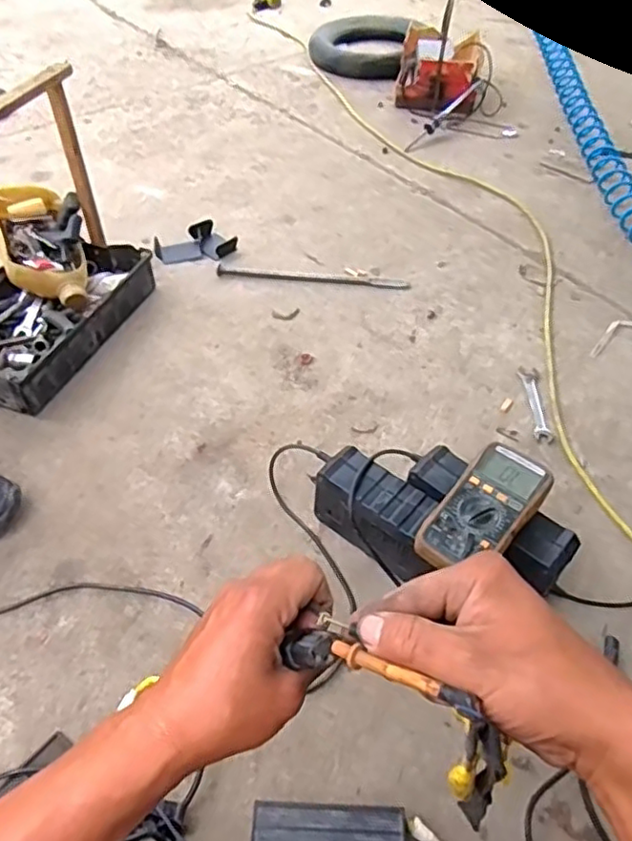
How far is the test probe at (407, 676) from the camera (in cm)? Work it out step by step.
Edges: (331, 646), (482, 713)
True size across the view: about 8.0 cm
Apparent size = sqrt((482 - 331)^2 + (713 - 646)^2) = 165 px
Focal length: about 640 px
Distance = focal length * true size / apparent size = 640 * 8.0 / 165 = 31.0 cm
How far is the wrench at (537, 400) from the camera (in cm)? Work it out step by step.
Edges: (526, 369), (545, 441)
True size across the view: about 11.7 cm
Apparent size = sqrt((545 - 526)^2 + (441 - 369)^2) = 74 px
Distance = focal length * true size / apparent size = 640 * 11.7 / 74 = 101.2 cm
